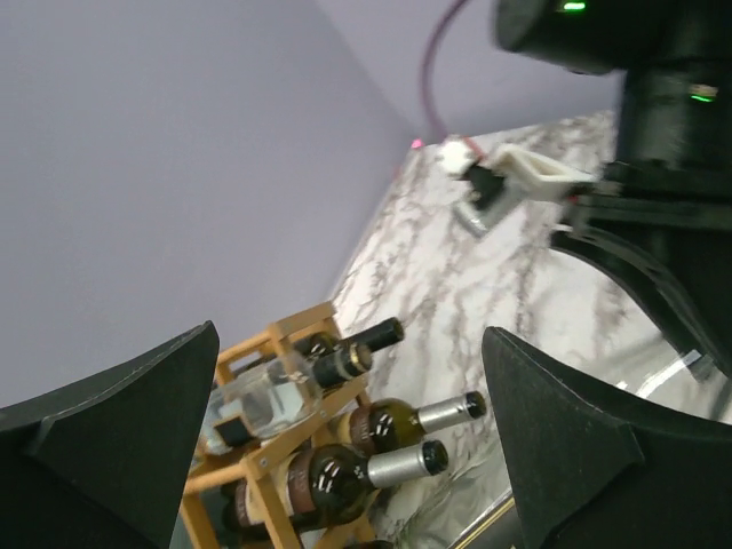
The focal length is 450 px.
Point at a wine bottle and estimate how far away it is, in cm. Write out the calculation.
Position in the image: (351, 360)
Edges: (314, 378), (370, 352)
Size in the image = √((370 − 314)² + (378 − 352)²) = 62 px
Actual size ≈ 5.8 cm
Depth = focal length × actual size / size in the image = 450 × 5.8 / 62 = 42.1 cm
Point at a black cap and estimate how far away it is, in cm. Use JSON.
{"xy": [436, 456], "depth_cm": 37.7}
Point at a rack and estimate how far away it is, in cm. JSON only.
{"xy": [247, 463], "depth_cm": 39.0}
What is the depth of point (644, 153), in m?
0.219
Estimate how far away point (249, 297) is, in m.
0.794
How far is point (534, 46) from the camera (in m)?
0.208
